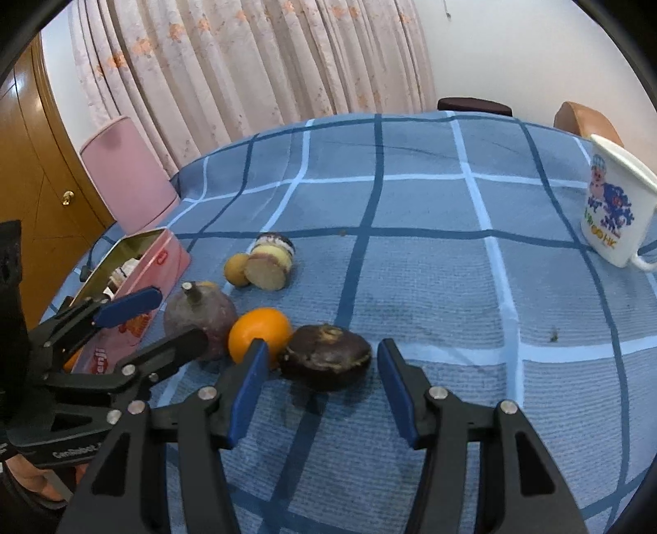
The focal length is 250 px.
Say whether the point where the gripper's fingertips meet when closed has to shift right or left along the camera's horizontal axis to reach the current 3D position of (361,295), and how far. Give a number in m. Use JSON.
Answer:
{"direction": "right", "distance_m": 0.025}

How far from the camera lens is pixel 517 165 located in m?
0.206

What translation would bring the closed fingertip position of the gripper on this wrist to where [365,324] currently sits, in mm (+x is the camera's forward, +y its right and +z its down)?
(19, 25, -11)

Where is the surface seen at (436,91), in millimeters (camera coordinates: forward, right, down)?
(1687, 1098, -1801)

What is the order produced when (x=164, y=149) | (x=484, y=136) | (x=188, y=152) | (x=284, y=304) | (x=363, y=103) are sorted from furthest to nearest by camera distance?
(x=363, y=103) > (x=188, y=152) > (x=164, y=149) > (x=484, y=136) > (x=284, y=304)

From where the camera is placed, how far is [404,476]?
0.085 meters

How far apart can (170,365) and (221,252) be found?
168mm

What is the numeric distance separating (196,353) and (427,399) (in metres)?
0.114

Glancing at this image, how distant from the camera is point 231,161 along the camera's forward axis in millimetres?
378

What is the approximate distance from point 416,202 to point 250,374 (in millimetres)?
208

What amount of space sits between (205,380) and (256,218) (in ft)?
0.629

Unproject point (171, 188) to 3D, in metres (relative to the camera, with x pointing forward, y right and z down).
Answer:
(0.412, -0.297, -0.185)

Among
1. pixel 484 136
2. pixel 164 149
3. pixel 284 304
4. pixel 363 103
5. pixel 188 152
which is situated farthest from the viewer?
pixel 363 103

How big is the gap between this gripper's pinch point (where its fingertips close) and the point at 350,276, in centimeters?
6.6

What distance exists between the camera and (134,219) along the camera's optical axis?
362 millimetres

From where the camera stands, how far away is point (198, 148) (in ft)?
2.983

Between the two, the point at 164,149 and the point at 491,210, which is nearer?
the point at 491,210

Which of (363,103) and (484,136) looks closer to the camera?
(484,136)

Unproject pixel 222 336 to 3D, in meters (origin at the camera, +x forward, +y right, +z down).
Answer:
(0.140, -0.059, 0.033)

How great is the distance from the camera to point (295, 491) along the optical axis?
0.091 m

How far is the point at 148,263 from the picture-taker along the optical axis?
203 mm

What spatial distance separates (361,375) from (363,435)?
0.033 metres

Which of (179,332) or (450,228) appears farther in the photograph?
(450,228)

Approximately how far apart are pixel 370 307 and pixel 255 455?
0.112 m

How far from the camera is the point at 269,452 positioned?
0.109 meters

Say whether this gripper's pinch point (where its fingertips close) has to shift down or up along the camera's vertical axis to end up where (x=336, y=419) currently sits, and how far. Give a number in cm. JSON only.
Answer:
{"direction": "down", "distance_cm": 3.4}

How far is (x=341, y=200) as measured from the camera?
0.834 feet
